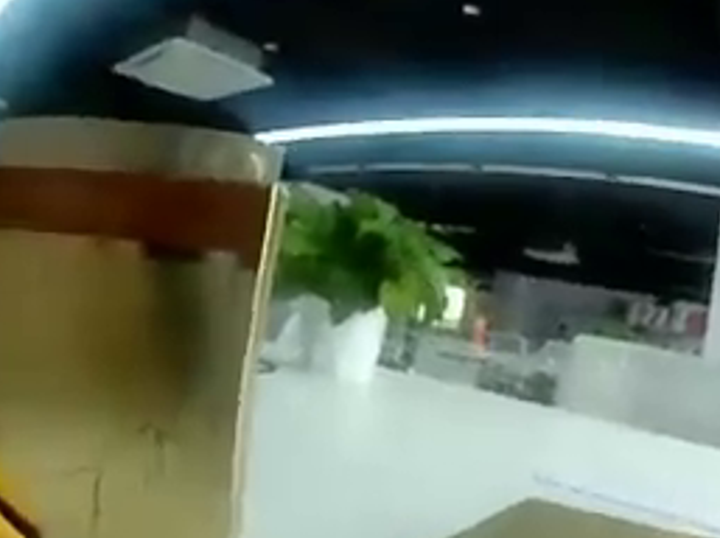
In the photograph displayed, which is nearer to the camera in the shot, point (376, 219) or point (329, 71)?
point (376, 219)

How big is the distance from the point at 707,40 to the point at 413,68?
1997mm

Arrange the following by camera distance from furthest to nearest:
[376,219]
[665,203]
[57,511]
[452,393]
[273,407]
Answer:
1. [665,203]
2. [452,393]
3. [376,219]
4. [273,407]
5. [57,511]

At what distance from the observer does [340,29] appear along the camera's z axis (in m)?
3.783

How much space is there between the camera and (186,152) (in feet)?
0.645

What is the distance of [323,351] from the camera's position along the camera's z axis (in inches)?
38.29

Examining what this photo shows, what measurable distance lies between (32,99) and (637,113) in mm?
4943

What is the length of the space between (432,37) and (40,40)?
115.49 inches

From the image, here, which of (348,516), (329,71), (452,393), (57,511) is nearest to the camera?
(57,511)

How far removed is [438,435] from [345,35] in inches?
145.80

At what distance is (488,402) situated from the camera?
3.252ft

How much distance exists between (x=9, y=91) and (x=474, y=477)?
5.565 m

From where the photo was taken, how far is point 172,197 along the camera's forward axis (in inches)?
7.57

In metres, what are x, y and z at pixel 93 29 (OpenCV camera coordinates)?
(-1.946, -1.883, 3.881)

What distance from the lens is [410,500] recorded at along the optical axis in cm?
36.5

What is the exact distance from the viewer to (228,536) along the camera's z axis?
19.1 centimetres

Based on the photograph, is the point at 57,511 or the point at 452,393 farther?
the point at 452,393

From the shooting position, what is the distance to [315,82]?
4.531 metres

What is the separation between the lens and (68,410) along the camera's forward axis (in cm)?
18.9

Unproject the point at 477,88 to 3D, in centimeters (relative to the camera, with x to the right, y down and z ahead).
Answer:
(82.0, -135.8, 420.0)

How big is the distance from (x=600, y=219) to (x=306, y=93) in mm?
3091

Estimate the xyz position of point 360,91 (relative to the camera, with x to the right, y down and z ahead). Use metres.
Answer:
(-0.018, -1.416, 4.573)

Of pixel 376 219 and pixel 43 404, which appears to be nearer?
pixel 43 404
